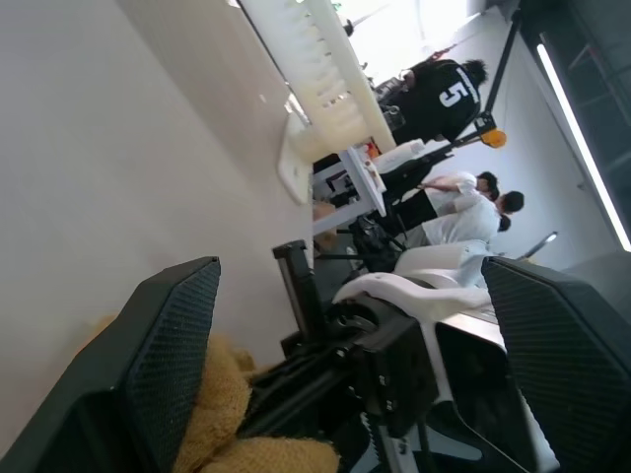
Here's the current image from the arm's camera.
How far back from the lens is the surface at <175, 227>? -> around 0.183 m
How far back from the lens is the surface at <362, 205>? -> around 1.321 m
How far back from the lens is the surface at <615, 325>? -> around 0.064 m
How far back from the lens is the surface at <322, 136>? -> around 0.290 m
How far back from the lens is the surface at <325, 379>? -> around 0.146 m
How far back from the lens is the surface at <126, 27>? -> around 0.217 m
